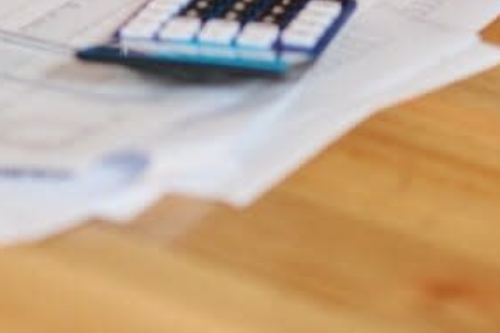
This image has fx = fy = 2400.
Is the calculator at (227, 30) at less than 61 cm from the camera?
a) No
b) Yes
a)

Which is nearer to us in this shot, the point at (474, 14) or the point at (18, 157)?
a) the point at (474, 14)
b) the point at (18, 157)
b)

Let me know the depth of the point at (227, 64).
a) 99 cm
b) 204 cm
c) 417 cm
a)

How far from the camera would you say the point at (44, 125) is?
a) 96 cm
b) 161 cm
a)

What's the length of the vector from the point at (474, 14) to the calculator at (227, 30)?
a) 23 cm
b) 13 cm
b)

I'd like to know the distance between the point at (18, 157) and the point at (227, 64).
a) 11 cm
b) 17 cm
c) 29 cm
a)

